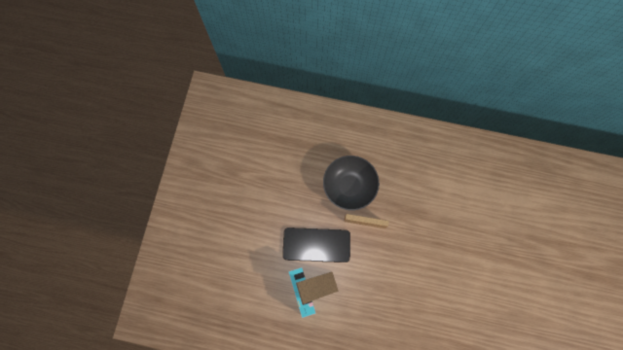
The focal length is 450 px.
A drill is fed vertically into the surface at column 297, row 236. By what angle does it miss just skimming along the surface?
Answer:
roughly 90°
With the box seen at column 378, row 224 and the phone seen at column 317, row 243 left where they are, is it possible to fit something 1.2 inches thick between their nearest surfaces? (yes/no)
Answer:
no
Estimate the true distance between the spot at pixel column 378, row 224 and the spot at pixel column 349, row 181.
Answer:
roughly 5.2 inches
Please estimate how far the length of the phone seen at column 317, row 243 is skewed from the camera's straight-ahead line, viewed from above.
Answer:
roughly 88°
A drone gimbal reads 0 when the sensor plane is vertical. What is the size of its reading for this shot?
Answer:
roughly 77°
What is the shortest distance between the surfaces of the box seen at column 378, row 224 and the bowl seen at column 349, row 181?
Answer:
roughly 0.4 inches
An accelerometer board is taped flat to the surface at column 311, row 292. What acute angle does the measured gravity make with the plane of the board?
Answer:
roughly 44°
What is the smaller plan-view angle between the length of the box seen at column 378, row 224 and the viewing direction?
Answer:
roughly 81°
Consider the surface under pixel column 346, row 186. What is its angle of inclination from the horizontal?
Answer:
roughly 0°
